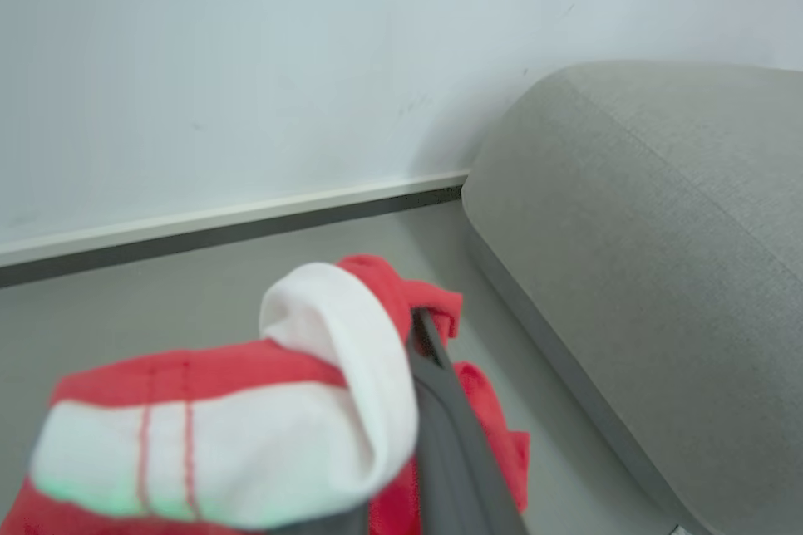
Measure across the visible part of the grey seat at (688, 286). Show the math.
Physical span ≈ 54.3 cm
Opposite edges: (688, 64), (688, 528)
Span in the image = 528 − 64 = 464 px
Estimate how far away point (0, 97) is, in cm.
34.7
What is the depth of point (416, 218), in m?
0.74
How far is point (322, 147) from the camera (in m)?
0.56
